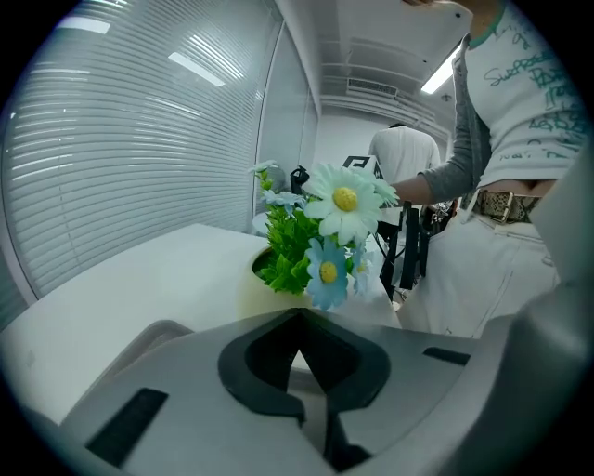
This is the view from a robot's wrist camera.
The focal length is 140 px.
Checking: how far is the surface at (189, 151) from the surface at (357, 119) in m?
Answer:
3.36 m
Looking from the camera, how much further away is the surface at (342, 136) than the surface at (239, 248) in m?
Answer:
2.13 m
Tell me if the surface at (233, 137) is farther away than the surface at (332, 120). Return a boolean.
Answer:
False
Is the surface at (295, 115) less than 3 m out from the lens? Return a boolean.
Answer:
True
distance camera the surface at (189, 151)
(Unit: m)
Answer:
0.41 m
